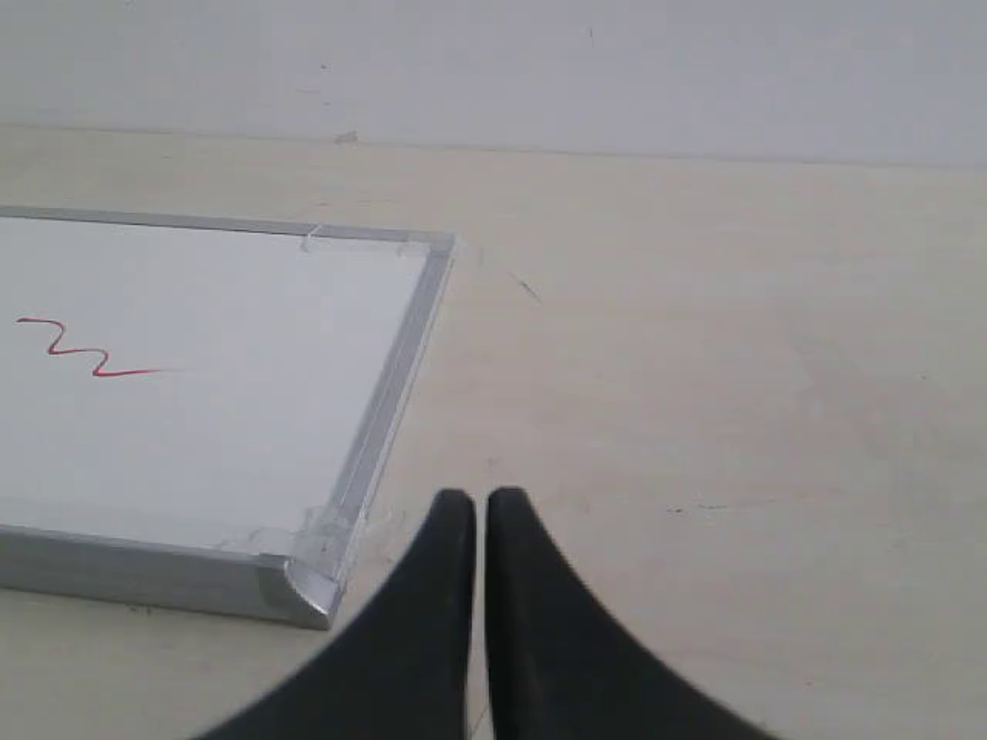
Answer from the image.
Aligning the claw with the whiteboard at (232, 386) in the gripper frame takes 13.5 cm left and 9.5 cm down.
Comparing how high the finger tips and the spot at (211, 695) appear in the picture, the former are higher.
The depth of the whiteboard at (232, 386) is 40.9 cm.
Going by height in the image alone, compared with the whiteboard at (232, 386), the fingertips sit lower.
